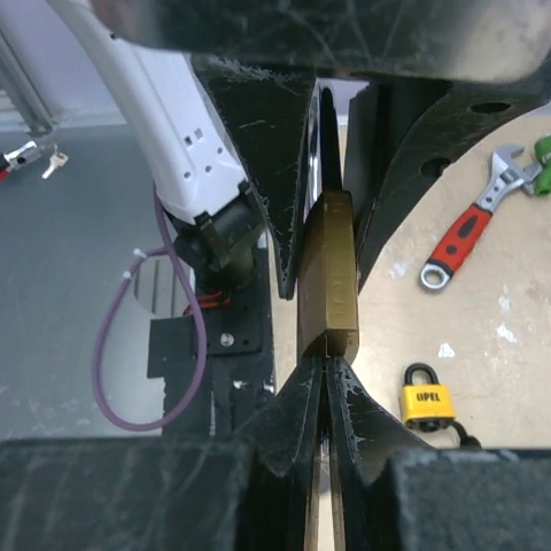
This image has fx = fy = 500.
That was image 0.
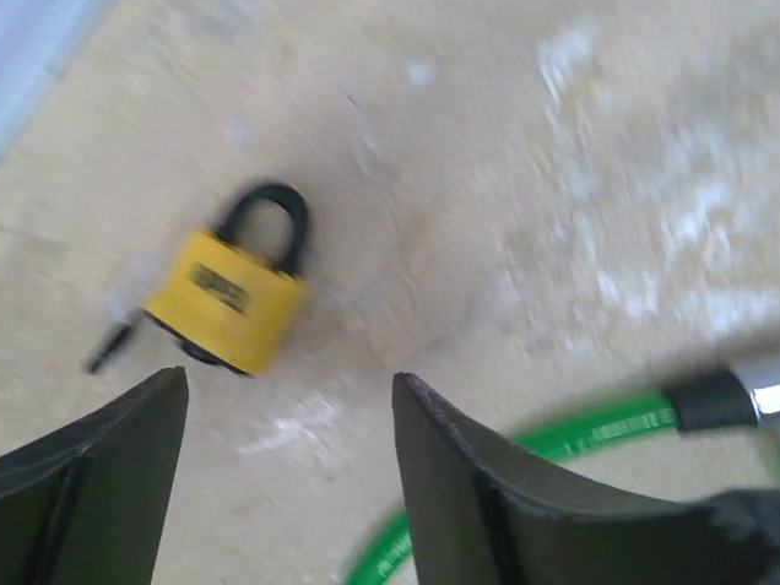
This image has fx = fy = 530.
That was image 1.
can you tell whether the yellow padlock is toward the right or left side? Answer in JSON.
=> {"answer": "left"}
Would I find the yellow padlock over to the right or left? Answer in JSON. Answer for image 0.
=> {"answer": "right"}
